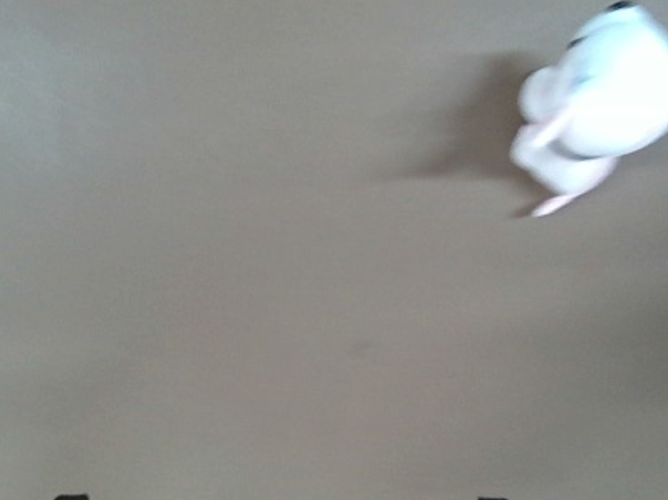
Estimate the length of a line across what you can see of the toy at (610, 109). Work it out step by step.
True size ≈ 9.4 cm
Edge pixels: (567, 50), (638, 148)
Size in the image = √((638 - 567)² + (148 - 50)²) = 121 px
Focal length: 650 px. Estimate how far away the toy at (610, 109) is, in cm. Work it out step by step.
Distance from the camera = focal length × true size / size in the image = 650 × 9.4 / 121 = 50.5 cm
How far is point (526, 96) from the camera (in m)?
0.615
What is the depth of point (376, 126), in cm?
63.2
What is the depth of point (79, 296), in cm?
65.6
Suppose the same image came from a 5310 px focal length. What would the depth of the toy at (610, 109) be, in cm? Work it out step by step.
Distance from the camera = focal length × true size / size in the image = 5310 × 9.4 / 121 = 412.5 cm
